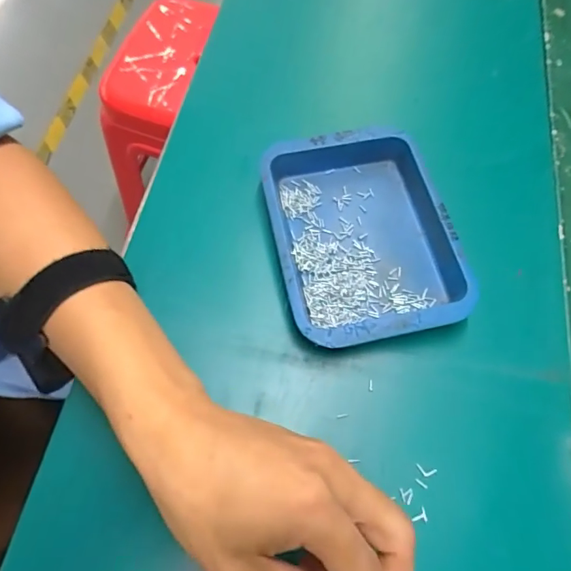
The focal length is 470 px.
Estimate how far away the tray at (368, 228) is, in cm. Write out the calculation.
Opposite edges: (342, 134), (388, 339)
Real span ≈ 14.6 cm
Span in the image = √((388 − 342)² + (339 − 134)²) = 210 px
Depth = focal length × real span ÷ span in the image = 470 × 14.6 ÷ 210 = 32.7 cm
